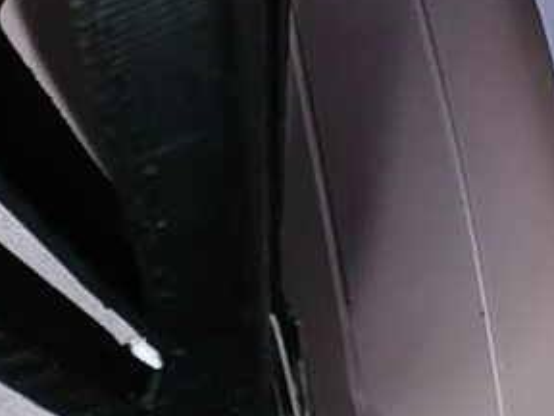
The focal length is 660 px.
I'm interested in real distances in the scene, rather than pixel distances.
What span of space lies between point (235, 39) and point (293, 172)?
0.167 feet

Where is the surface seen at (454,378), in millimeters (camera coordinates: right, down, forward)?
(25, 24, 88)

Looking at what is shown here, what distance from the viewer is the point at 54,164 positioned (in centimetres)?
7.9

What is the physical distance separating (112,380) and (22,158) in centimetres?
2.9

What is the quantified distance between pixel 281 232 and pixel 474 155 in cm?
3.0

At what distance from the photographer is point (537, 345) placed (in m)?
0.09

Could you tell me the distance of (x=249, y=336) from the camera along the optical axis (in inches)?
2.50

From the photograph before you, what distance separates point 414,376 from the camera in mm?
89

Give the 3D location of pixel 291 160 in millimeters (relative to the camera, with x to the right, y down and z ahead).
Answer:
(2, -7, 95)

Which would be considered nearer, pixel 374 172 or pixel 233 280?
pixel 233 280

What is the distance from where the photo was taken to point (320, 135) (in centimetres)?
9.5

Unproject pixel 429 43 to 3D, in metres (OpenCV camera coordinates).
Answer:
(0.022, -0.025, 0.095)

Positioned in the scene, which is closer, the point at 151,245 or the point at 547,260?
the point at 151,245

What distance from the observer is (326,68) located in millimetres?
96

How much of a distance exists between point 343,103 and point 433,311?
33 millimetres

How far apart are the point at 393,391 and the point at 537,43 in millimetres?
56

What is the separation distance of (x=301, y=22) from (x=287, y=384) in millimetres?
53

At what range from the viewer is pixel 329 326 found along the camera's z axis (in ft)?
0.30

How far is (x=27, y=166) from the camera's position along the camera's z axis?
7.5 centimetres

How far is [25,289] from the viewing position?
0.213 feet

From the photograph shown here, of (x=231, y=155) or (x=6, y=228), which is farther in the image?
(x=6, y=228)
